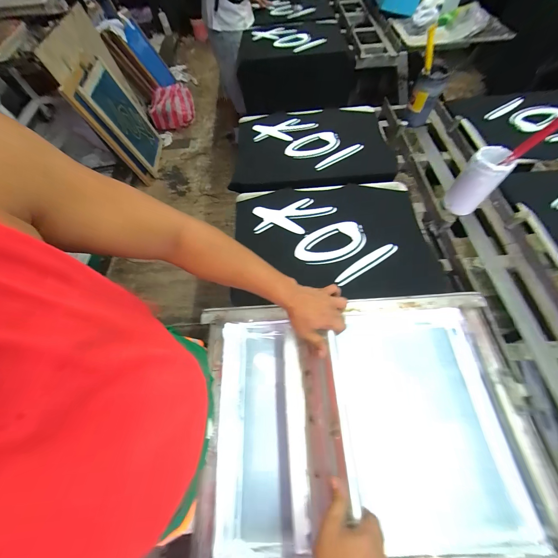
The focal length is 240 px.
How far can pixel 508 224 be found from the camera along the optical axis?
0.696m

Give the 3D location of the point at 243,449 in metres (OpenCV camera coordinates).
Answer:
(-0.071, 0.346, 0.481)

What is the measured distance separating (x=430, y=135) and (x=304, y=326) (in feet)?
3.716

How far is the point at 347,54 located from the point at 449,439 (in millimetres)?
1725

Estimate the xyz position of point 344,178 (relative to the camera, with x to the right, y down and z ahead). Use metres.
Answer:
(0.225, -0.346, 0.819)

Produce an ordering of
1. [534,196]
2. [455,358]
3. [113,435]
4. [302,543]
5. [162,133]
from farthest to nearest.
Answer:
[162,133], [534,196], [455,358], [302,543], [113,435]

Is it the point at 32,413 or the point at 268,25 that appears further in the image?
the point at 268,25

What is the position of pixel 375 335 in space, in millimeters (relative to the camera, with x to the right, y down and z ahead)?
(229, 134, 564)

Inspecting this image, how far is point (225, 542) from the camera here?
41.3cm

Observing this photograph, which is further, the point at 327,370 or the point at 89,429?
the point at 327,370

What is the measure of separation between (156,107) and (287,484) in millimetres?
2853

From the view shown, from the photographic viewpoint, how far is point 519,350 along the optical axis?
0.558 meters

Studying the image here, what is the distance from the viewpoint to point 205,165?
2.081 m

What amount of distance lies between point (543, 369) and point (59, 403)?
0.851 meters

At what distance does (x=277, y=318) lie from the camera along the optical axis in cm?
57.5

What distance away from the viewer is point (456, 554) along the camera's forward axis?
38.0cm

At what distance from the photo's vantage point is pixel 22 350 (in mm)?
152

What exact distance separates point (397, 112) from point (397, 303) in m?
0.973

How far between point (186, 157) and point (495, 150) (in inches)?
86.53

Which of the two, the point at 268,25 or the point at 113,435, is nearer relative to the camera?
the point at 113,435

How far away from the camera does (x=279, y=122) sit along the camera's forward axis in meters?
1.020

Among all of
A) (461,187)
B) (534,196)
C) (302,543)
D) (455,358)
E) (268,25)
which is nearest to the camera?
(302,543)

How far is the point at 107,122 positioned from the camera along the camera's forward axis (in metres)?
1.660
